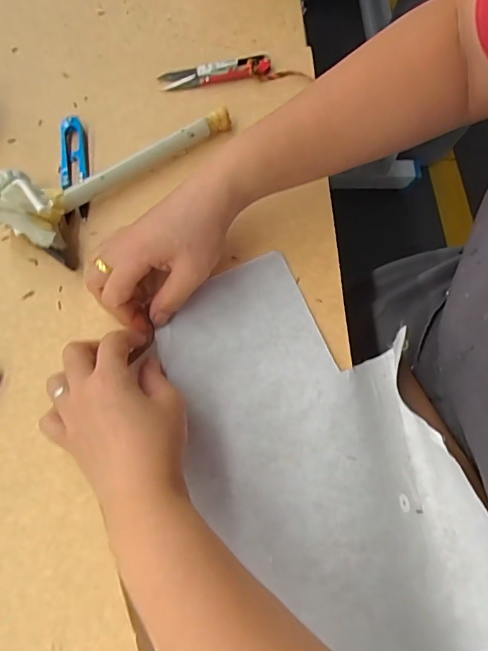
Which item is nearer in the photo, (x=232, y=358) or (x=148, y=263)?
(x=148, y=263)

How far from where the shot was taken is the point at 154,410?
26.4cm

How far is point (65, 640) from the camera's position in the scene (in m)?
0.277

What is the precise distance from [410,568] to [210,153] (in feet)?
1.192

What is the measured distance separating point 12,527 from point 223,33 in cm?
46.4

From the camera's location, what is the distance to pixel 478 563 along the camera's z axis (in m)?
0.301

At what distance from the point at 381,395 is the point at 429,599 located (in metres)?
0.139

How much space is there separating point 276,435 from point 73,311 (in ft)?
0.596

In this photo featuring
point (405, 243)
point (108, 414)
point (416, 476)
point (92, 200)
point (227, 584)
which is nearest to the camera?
point (227, 584)

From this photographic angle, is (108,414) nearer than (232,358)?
Yes

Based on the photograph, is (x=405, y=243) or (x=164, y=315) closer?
(x=164, y=315)

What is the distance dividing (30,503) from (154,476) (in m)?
0.121

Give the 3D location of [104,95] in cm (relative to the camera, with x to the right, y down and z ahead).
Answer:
(-13.0, -21.3, 41.7)

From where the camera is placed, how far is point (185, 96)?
0.417m

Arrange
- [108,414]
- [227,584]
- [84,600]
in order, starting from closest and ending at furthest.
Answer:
[227,584] → [108,414] → [84,600]

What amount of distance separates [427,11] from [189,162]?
207 millimetres

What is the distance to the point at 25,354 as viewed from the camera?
33.6cm

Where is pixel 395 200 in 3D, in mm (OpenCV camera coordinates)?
(196, -162, 581)

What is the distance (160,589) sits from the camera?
0.690ft

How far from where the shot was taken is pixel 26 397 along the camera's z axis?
0.322m

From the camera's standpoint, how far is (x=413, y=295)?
1.434ft

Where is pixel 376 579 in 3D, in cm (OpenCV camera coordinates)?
(8.6, 16.3, 29.0)

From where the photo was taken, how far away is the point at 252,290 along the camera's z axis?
354mm
